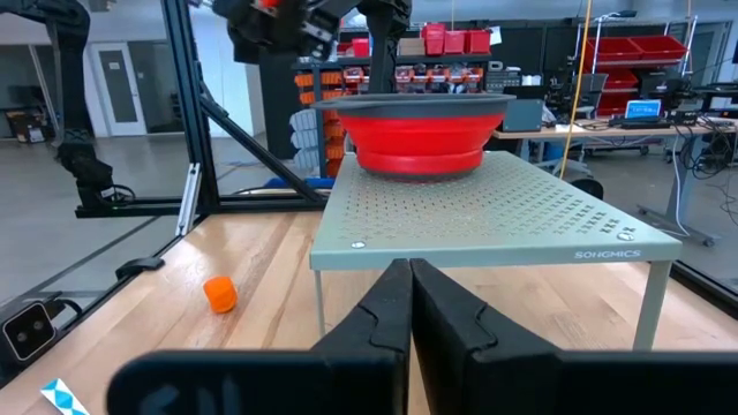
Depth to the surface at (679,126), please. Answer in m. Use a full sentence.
The surface at (679,126) sits 2.254 m from the camera.
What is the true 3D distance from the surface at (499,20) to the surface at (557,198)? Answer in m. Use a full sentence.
The distance separating the surface at (499,20) and the surface at (557,198) is roughly 5.039 m.
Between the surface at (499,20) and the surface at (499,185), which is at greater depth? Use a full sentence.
Of the surface at (499,20) and the surface at (499,185), the one sitting further away is the surface at (499,20).
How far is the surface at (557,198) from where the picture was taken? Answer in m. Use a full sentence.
From the viewpoint of this photo, the surface at (557,198) is 0.311 m away.
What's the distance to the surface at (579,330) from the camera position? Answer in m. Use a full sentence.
Along the camera's viewing axis, the surface at (579,330) is 0.382 m out.
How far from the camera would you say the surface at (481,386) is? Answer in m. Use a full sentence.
Relative to the camera, the surface at (481,386) sits at a depth of 0.052 m.
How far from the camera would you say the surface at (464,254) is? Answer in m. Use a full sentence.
From the lens, the surface at (464,254) is about 0.227 m away.
